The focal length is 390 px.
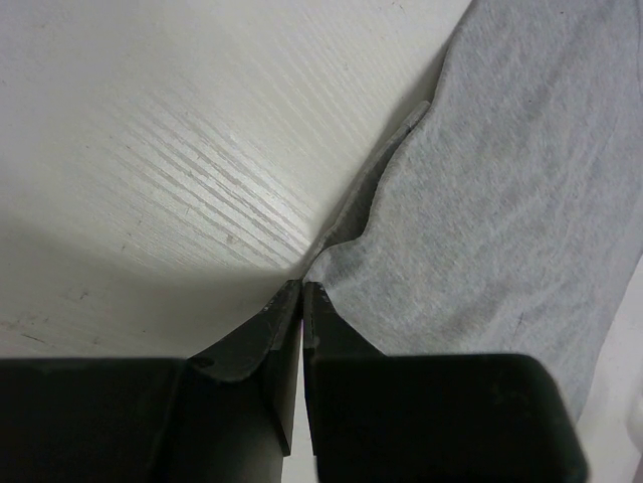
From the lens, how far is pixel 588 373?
0.39 metres

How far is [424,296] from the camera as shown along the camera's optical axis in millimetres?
204

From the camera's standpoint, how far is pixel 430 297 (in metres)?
0.21

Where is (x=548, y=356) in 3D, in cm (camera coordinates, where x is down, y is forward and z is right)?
(9.0, 31.9, 19.3)

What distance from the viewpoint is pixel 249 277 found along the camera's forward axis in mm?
140

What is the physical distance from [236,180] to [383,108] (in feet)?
0.24

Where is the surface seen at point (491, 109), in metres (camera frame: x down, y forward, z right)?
(-0.075, 0.212, 0.097)

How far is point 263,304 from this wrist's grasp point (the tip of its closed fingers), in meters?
0.01

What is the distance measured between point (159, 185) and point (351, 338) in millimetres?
73

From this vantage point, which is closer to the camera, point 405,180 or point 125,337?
point 125,337

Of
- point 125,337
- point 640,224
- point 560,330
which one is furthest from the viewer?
point 640,224

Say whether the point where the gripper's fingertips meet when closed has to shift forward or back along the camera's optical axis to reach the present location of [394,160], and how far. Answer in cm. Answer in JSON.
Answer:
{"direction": "forward", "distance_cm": 2.3}

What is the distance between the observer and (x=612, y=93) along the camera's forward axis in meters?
0.31

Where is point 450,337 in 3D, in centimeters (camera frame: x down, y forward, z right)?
(5.2, 22.6, 7.9)

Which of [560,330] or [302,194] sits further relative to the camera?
[560,330]

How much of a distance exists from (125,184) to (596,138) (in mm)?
341

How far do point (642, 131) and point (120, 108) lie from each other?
44.7 cm

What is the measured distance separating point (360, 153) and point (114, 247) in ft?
0.32

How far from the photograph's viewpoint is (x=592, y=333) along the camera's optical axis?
37.6 cm

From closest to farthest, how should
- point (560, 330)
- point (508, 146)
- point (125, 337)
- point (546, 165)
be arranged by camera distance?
point (125, 337) → point (508, 146) → point (546, 165) → point (560, 330)

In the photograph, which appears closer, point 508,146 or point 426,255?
point 426,255

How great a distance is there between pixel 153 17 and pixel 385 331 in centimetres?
15.5

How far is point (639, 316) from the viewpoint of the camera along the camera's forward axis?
0.47 metres

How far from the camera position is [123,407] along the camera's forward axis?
0.03 metres

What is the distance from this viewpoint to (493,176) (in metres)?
0.22

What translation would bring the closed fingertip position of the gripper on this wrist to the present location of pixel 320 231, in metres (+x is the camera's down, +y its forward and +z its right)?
(-0.023, 0.006, 0.008)

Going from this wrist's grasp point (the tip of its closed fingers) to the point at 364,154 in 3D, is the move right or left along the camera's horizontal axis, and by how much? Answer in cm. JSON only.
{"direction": "right", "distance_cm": 2.6}
